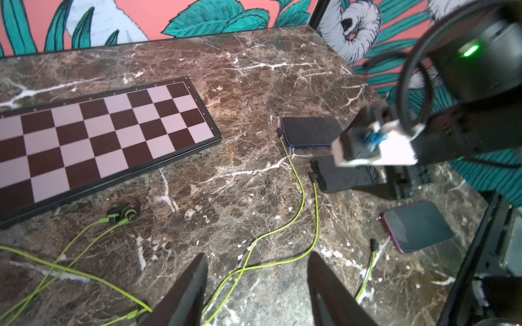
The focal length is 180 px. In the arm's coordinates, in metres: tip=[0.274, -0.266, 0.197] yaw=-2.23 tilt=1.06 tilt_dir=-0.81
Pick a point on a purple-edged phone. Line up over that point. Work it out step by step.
Purple-edged phone: at (417, 226)
Spot straight below the gripper: (221, 274)
Gap right in the picture ≈ 0.366 m
Gap up in the picture ≈ 0.073 m
Picture right, in the arm's axes = (cos(yaw), sin(yaw)) = (cos(-2.23), sin(-2.23)) = (-0.612, -0.790)
Picture up, in the arm's axes = (-sin(yaw), cos(yaw)) = (0.790, -0.612)
Move = gap right × picture right + gap up × picture up = 0.366 × (-0.612, -0.790) + 0.073 × (0.790, -0.612) = (-0.166, -0.334) m
Target = tip + move = (0.274, -0.266) + (-0.166, -0.334) = (0.108, -0.600) m
Length of the move = √((-0.166)² + (-0.334)²) = 0.373 m
Lined up already (within 0.02 m)? 0.373 ≥ 0.02, so no
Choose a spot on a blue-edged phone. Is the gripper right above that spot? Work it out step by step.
Blue-edged phone: at (305, 131)
Spot straight below the gripper: (221, 274)
Gap right in the picture ≈ 0.154 m
Gap up in the picture ≈ 0.248 m
Picture right, in the arm's axes = (cos(yaw), sin(yaw)) = (cos(-2.23), sin(-2.23)) = (-0.612, -0.790)
Picture up, in the arm's axes = (-sin(yaw), cos(yaw)) = (0.790, -0.612)
Move = gap right × picture right + gap up × picture up = 0.154 × (-0.612, -0.790) + 0.248 × (0.790, -0.612) = (0.102, -0.273) m
Target = tip + move = (0.274, -0.266) + (0.102, -0.273) = (0.376, -0.539) m
Length of the move = √(0.102² + (-0.273)²) = 0.291 m
Lined up (within 0.02 m)? 0.291 ≥ 0.02, so no
